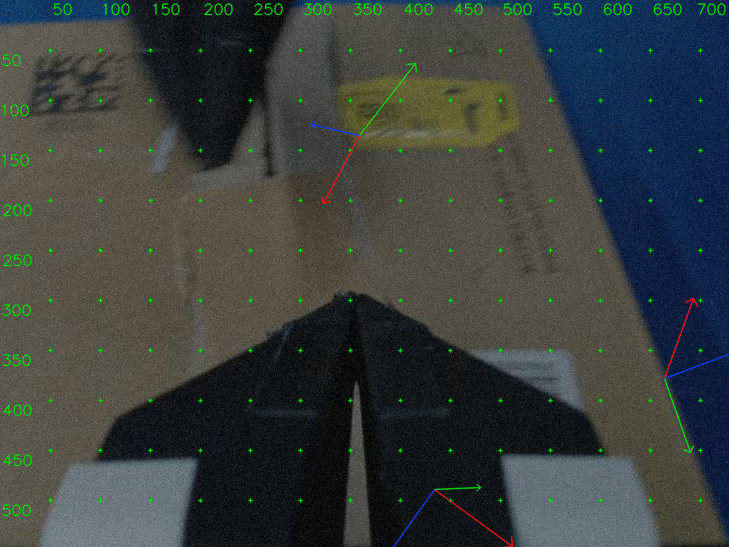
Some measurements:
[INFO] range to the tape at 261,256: 229 millimetres
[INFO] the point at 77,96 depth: 268 millimetres
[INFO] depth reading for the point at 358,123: 266 millimetres
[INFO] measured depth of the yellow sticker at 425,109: 273 millimetres
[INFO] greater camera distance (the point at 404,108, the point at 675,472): the point at 404,108
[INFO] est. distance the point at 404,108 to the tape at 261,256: 80 millimetres
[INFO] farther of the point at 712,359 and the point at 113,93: the point at 712,359
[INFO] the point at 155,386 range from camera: 206 millimetres
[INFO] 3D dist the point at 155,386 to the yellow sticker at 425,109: 133 millimetres
